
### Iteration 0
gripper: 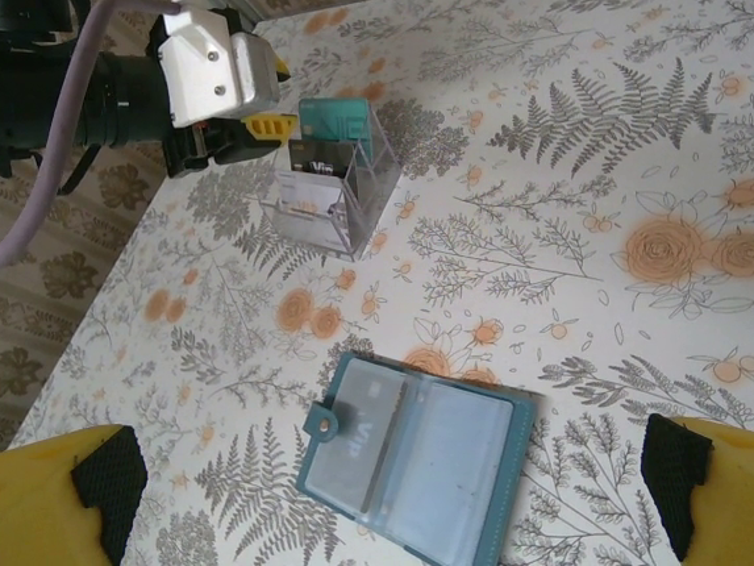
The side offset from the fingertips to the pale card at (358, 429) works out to 1.9 cm to the left.
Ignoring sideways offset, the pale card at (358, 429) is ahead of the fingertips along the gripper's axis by 19.7 cm.

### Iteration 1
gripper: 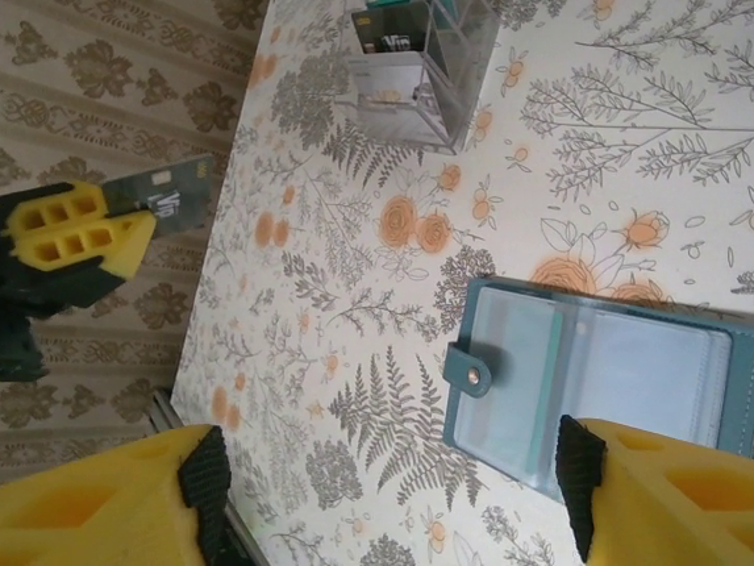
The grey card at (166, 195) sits 23.1 cm from the gripper's fingertips.

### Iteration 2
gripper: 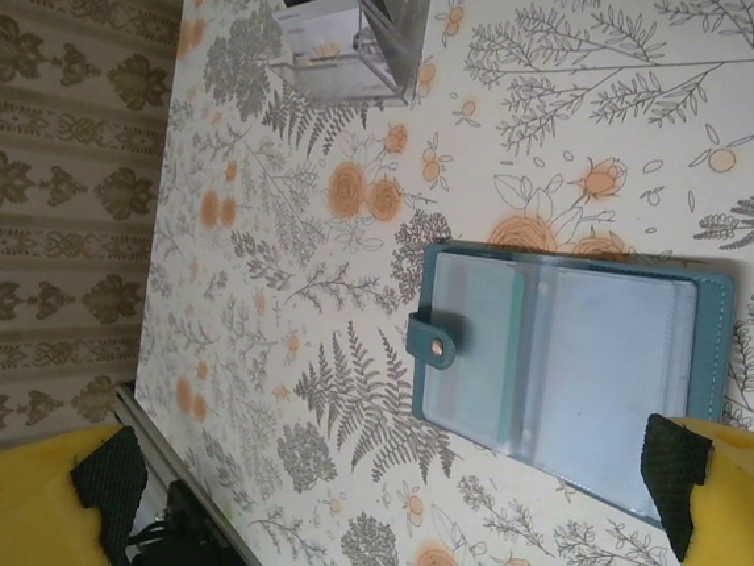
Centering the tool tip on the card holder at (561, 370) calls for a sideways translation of 8.0 cm to the right.
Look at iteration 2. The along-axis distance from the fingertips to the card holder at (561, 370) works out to 12.0 cm.
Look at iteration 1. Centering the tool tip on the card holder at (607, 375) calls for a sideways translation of 10.3 cm to the right.
